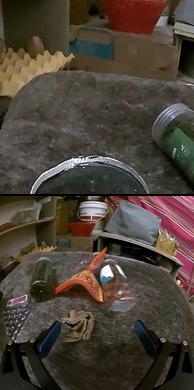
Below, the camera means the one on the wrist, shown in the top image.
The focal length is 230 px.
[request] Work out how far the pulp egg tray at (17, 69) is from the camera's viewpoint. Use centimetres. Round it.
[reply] 63 centimetres
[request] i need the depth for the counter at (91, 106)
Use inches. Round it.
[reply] 13 inches
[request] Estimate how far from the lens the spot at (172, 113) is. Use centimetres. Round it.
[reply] 24 centimetres
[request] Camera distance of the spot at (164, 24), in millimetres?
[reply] 917 millimetres
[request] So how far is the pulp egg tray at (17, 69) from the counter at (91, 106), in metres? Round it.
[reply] 0.38 metres
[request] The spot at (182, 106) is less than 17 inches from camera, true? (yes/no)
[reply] Yes
